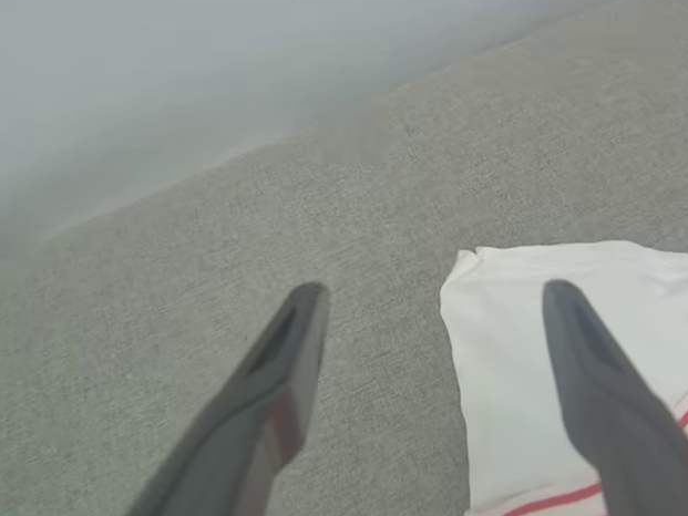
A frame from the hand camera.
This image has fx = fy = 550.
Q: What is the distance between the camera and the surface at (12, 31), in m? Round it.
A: 0.39 meters.
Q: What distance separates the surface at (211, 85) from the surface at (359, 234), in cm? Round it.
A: 25 centimeters.
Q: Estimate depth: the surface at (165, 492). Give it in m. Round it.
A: 0.07 meters.
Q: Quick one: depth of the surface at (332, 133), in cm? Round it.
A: 34 centimeters.
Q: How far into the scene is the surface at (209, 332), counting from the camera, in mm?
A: 290 millimeters.
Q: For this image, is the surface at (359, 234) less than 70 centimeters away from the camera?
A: Yes.
